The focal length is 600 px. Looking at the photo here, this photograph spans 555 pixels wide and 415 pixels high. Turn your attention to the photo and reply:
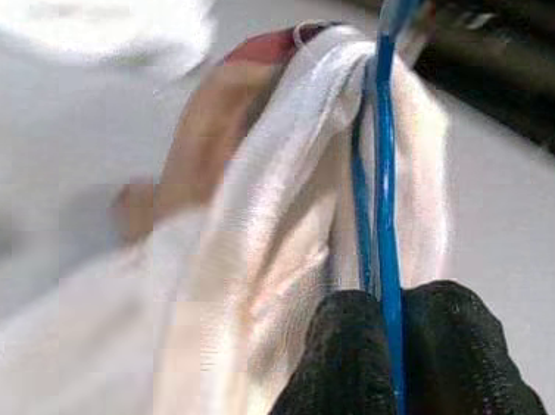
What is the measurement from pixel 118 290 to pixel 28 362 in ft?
0.155

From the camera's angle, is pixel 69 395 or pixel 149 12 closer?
pixel 69 395

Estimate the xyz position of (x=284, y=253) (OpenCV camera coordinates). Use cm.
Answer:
(0.2, 1.2, 15.1)

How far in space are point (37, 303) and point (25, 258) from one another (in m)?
0.024

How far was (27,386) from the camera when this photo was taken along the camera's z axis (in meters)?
0.198

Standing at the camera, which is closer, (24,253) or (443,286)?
(443,286)

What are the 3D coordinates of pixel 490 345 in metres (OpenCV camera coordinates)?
(0.027, 0.017, 0.072)

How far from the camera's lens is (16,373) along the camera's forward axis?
0.201 m

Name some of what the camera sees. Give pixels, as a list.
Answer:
- thin blue hanger (384, 122)

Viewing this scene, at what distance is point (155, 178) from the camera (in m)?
0.315

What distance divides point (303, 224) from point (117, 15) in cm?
31.9

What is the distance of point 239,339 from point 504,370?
0.081 metres

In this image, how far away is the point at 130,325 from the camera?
23.1 cm

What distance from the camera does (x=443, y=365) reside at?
6.9 cm

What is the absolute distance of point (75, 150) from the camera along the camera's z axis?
1.020 ft

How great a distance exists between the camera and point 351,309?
0.078 meters

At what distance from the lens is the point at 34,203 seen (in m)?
0.268

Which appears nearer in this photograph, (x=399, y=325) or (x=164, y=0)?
(x=399, y=325)
